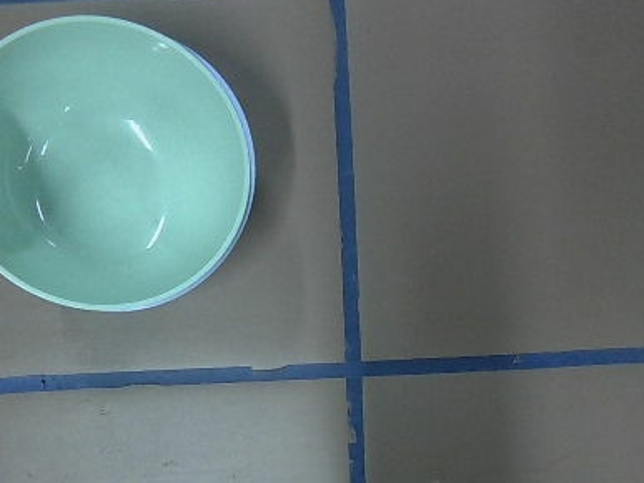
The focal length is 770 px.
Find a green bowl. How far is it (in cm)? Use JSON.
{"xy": [97, 152], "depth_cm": 46.8}
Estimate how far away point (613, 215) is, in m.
0.48
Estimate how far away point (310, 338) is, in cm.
48.8
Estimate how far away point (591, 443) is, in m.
0.49
